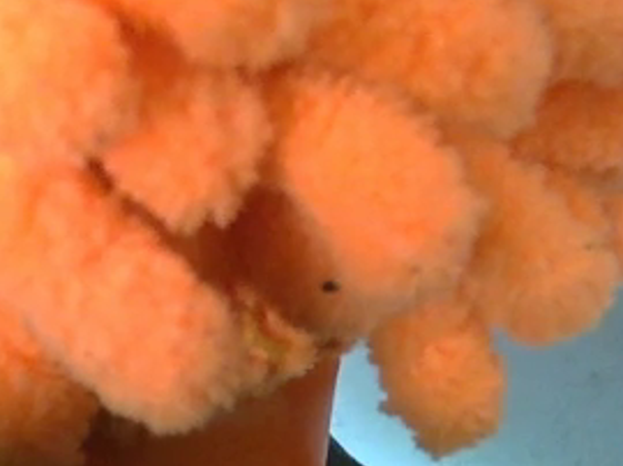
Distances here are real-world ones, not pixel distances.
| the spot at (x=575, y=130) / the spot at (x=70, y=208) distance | 3.5 cm |
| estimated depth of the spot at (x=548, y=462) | 27.8 cm |
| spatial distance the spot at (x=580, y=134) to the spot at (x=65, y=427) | 4.0 cm |
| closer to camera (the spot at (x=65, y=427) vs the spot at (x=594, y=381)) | The spot at (x=65, y=427) |
